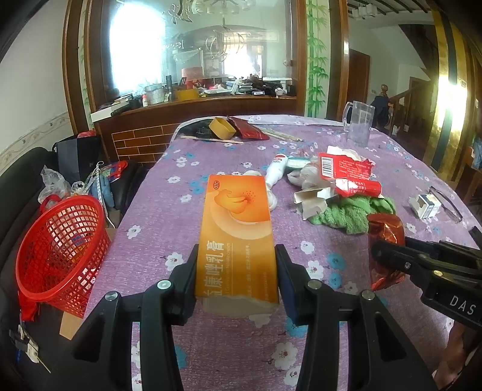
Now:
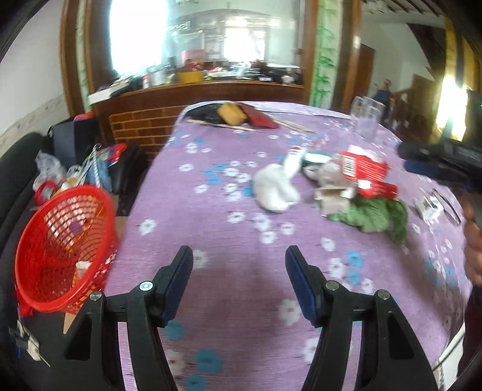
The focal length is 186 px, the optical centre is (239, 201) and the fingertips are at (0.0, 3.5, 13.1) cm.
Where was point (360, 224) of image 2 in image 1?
[342, 225]
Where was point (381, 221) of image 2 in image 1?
[366, 221]
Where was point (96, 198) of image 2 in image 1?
[93, 207]
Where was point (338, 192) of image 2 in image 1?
[315, 194]
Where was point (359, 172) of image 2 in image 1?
[338, 172]
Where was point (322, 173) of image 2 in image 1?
[302, 178]
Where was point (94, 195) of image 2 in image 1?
[92, 205]
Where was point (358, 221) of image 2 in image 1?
[340, 222]
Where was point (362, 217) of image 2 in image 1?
[344, 218]
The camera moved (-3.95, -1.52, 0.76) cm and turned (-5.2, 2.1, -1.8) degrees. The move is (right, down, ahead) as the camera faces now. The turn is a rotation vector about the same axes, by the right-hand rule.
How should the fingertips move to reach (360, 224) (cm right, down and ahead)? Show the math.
Same point in image 1: (342, 225)
Lens distortion: too large to triangulate
Depth by eye ~ 21.3 cm
Right of the camera ~ 16.5 cm
Down from the camera ~ 3.2 cm
From the fingertips = (right, down, depth) - fingertips = (16.5, 3.2, 21.3) - (0.0, 3.5, 13.1) = (16.5, -0.3, 8.2) cm
Is that point where the fingertips would close? no
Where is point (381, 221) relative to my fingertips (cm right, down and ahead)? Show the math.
Same point in image 1: (366, 221)
Lens distortion: too large to triangulate
Depth by eye ~ 19.4 cm
Right of the camera ~ 19.1 cm
Down from the camera ~ 2.7 cm
From the fingertips = (right, down, depth) - fingertips = (19.1, 2.7, 19.4) - (0.0, 3.5, 13.1) = (19.1, -0.8, 6.3) cm
Is that point where the fingertips would close? no
